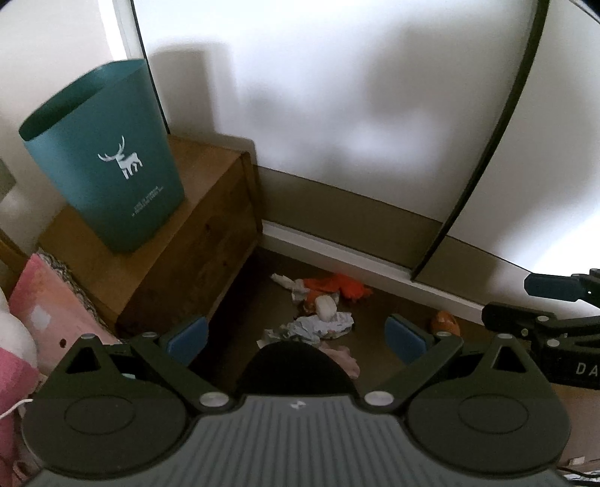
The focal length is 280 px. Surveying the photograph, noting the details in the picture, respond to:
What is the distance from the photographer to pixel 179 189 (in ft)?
2.47

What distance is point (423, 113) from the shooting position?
2.216 ft

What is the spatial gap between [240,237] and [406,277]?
807mm

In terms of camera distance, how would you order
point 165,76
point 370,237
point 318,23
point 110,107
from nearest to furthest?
point 110,107, point 318,23, point 165,76, point 370,237

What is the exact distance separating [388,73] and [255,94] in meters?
0.45

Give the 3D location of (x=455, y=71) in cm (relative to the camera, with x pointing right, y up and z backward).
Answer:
(39.7, 45.8, -52.9)

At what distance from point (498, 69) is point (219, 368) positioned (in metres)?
1.52

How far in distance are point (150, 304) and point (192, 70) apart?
2.667ft

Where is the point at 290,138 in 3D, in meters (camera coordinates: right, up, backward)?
(-0.036, 0.398, -0.942)

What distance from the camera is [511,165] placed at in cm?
62.9

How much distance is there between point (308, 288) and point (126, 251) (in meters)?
0.89

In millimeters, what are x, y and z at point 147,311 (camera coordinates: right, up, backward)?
(-446, -178, -716)

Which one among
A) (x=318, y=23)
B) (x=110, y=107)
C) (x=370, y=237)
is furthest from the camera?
(x=370, y=237)

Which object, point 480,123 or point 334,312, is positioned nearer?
point 480,123

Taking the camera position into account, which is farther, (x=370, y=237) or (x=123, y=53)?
(x=370, y=237)

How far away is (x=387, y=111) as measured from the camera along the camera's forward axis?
72.0 centimetres

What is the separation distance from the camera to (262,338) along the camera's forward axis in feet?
4.19

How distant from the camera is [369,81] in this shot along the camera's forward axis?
0.66 m

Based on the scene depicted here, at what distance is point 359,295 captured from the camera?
1.35m

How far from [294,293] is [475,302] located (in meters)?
0.94

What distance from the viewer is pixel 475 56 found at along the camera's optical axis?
46.7 cm

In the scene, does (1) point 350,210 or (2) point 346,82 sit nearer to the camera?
(2) point 346,82

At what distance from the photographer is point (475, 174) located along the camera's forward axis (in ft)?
2.41
